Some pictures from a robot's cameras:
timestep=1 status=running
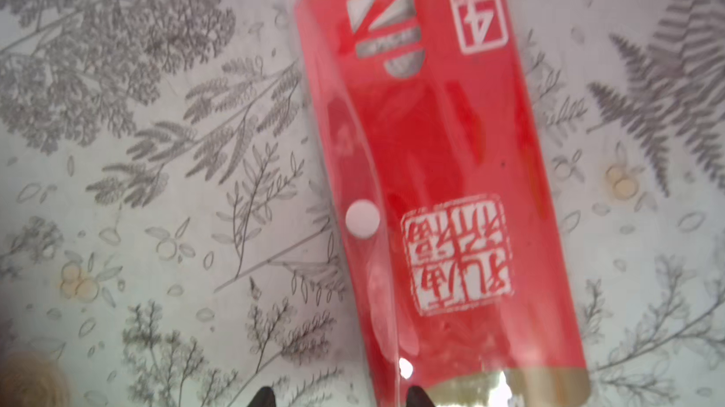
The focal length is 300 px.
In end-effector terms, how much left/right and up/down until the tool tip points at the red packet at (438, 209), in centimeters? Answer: right: 3.8 cm / up: 4.7 cm
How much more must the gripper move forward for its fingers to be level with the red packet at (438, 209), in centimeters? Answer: 4.0 cm
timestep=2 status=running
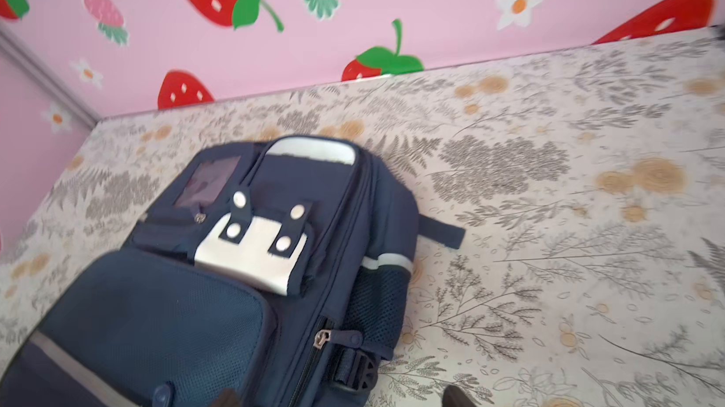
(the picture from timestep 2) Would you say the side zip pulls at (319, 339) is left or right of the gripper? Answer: left
